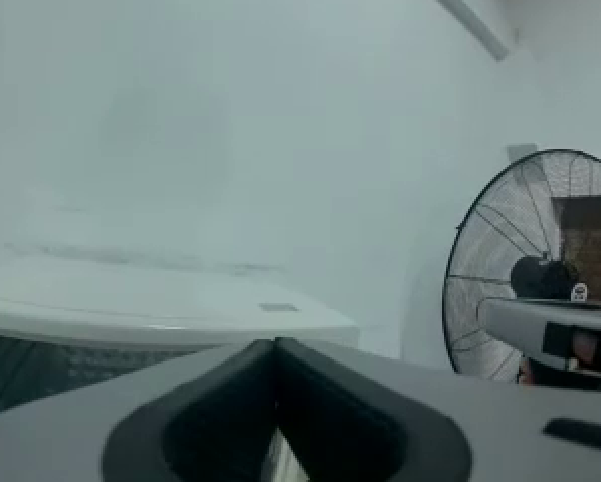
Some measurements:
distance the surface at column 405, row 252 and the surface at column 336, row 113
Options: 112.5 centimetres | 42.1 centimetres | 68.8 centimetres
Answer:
42.1 centimetres
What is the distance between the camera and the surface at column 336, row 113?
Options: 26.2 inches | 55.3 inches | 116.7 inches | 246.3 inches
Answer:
26.2 inches
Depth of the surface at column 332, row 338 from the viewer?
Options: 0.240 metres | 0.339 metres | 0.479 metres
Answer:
0.339 metres
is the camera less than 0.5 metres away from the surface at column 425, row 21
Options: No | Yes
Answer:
No
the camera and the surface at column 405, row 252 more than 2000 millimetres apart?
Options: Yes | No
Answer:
No
